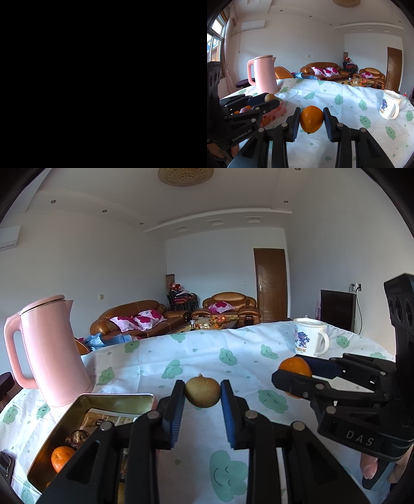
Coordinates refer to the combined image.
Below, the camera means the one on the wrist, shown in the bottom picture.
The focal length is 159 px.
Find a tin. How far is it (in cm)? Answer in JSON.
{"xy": [85, 400], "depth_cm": 20.9}
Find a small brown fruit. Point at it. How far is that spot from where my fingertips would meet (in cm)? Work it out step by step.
Where the fingertips would meet: pixel (202, 386), depth ≈ 13.1 cm
Small brown fruit: pixel (201, 391), depth ≈ 10.5 cm
Forward = object depth - fingertip depth = 10.5 - 13.1 = -2.6 cm
Right of the fingertips ≈ 0.0 cm
Down from the fingertips ≈ -0.2 cm
Distance = √(forward² + right² + down²) = √((-2.6)² + 0.0² + (-0.2)²) = 2.6 cm
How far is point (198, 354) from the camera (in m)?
0.414
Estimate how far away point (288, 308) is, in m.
3.890
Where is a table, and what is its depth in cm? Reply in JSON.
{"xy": [233, 353], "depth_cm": 42.4}
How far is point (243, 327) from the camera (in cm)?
48.3
